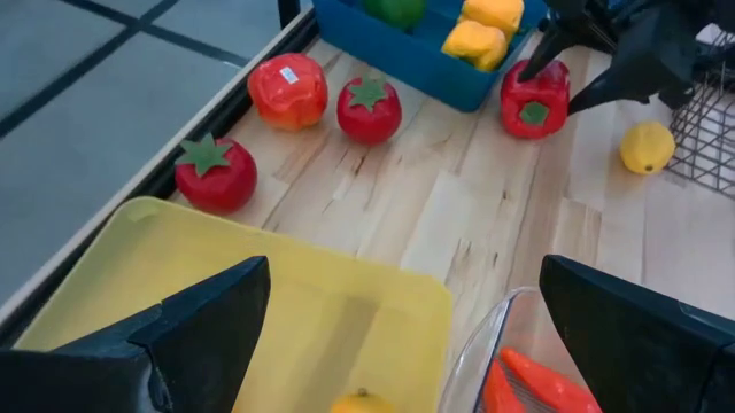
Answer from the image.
(1) Pixel (420, 359) or pixel (311, 23), farther from camera? Reply in plain English.
Solution: Checking pixel (420, 359) against pixel (311, 23), the farther from the camera turns out to be pixel (311, 23).
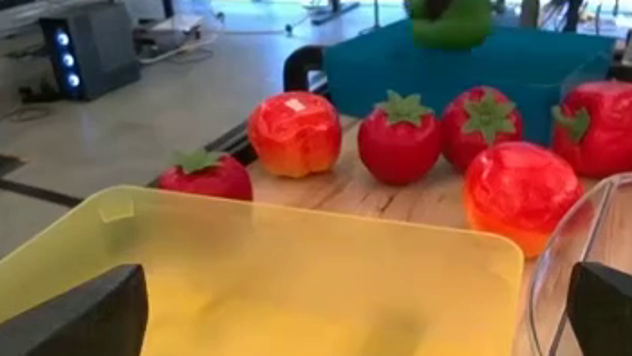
(2) Pixel (529, 219) or pixel (380, 159), farther from camera? Reply in plain English.
Solution: Checking pixel (529, 219) against pixel (380, 159), the farther from the camera turns out to be pixel (380, 159).
